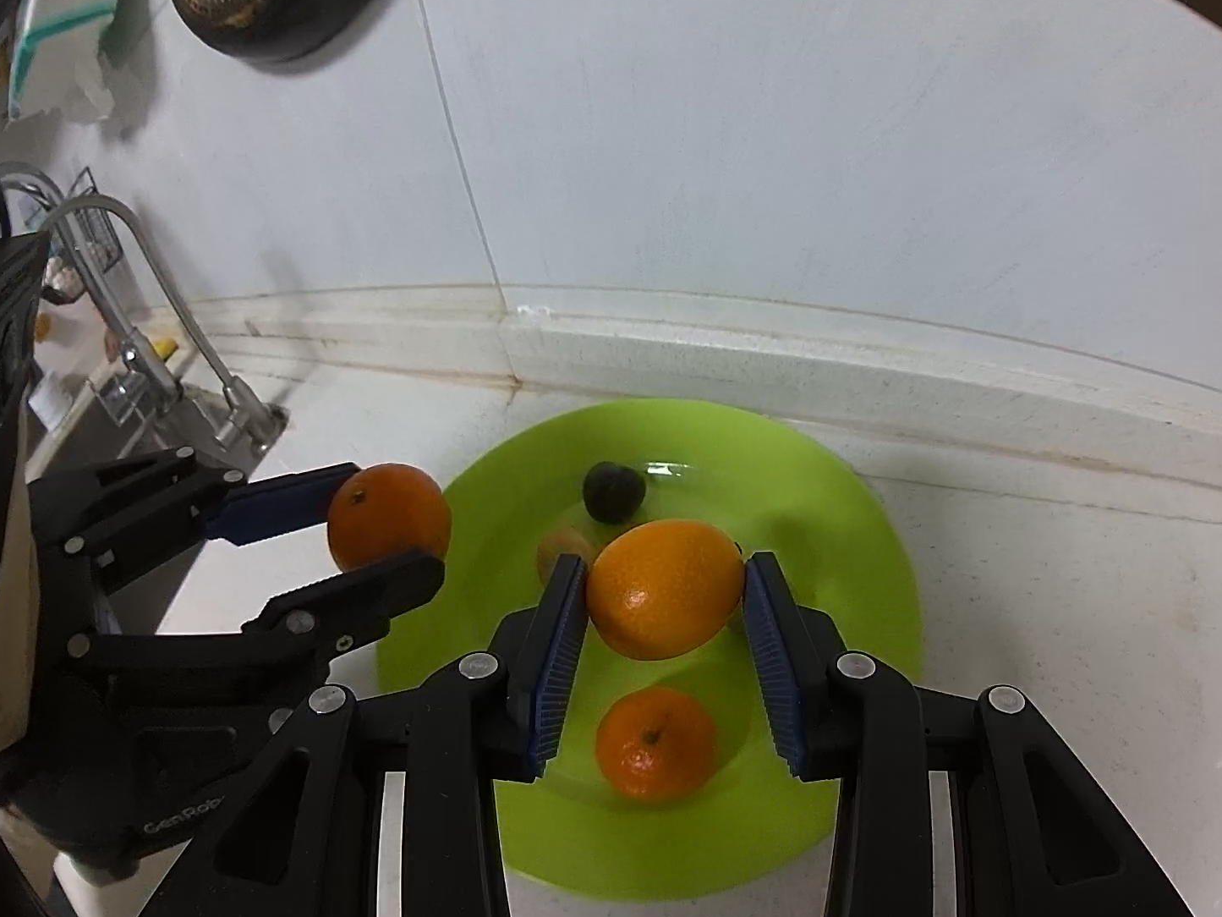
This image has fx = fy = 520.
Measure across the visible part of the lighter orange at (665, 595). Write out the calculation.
Physical size: about 3.1 cm
Opposite edges: (665, 518), (665, 659)
Size in the image = 659 - 518 = 141 px
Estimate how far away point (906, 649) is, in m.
0.160
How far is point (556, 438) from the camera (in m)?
0.250
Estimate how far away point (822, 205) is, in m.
0.195
